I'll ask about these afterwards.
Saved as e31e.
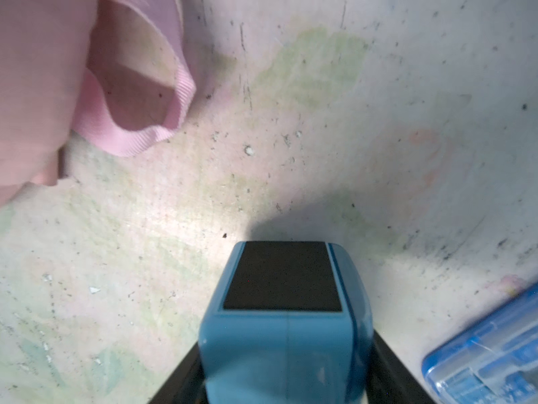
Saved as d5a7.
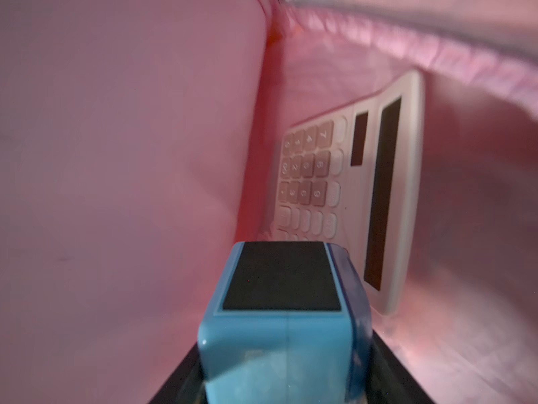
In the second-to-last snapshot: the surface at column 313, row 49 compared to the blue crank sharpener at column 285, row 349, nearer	The blue crank sharpener at column 285, row 349.
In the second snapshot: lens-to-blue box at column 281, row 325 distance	6.2 cm.
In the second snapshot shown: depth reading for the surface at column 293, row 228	18.7 cm.
